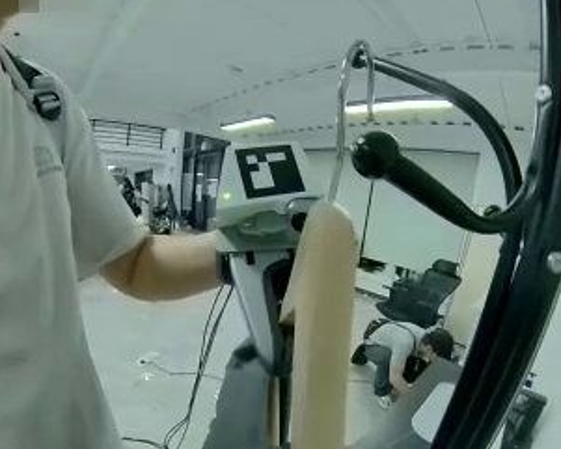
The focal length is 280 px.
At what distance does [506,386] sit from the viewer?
0.131 m

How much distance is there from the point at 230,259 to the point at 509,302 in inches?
8.42

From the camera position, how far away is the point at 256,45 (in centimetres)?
273.2

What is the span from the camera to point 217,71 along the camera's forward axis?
3.374 meters

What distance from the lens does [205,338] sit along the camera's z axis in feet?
8.622

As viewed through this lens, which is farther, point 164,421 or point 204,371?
point 204,371

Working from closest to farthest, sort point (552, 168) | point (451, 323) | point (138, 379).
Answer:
point (552, 168) < point (138, 379) < point (451, 323)

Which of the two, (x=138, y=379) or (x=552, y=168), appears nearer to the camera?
(x=552, y=168)

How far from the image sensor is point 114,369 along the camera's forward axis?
1983mm

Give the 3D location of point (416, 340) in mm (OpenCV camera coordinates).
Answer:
(935, 757, 1668)

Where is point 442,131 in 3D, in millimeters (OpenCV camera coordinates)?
(2252, -1434, 3729)

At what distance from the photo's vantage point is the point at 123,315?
2.963 metres

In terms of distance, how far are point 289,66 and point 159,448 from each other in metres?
3.647

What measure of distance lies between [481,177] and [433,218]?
853mm

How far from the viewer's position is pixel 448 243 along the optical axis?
11.316 feet

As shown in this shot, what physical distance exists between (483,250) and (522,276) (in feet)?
11.710

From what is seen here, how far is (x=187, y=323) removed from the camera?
291.3cm

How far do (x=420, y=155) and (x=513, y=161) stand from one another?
4.343 m

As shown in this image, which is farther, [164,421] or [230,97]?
[230,97]

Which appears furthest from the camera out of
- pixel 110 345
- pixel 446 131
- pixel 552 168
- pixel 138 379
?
pixel 446 131

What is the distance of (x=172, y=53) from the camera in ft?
9.557

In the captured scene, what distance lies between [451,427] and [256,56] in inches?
135.50

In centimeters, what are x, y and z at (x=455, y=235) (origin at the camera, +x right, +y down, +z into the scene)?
(233.2, 5.3, 340.4)
